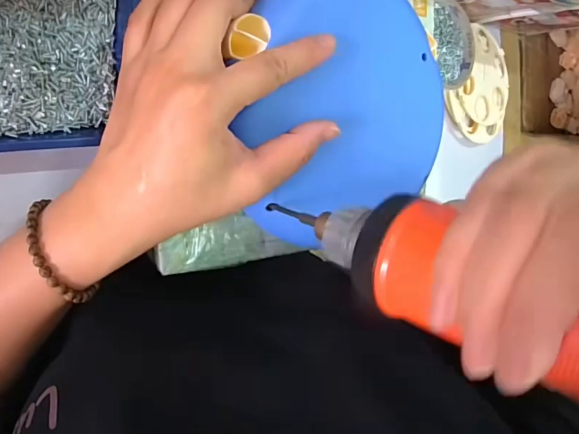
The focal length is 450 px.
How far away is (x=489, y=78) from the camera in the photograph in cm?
45.6

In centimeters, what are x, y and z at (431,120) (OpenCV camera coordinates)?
(8.9, -5.7, 26.0)

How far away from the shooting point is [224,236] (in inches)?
9.93

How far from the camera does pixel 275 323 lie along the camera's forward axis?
0.21 m

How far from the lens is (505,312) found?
9.6 centimetres

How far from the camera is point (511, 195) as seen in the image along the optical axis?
10.0cm

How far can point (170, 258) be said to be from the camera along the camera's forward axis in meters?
0.23

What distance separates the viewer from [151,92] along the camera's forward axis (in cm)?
17.0

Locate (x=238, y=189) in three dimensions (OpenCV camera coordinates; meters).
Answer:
(-0.022, -0.012, 0.188)

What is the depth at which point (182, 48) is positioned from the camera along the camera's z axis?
16.7 centimetres

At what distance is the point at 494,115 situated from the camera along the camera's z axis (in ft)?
1.53

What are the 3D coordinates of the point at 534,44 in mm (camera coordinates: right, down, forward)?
(358, -232, 531)
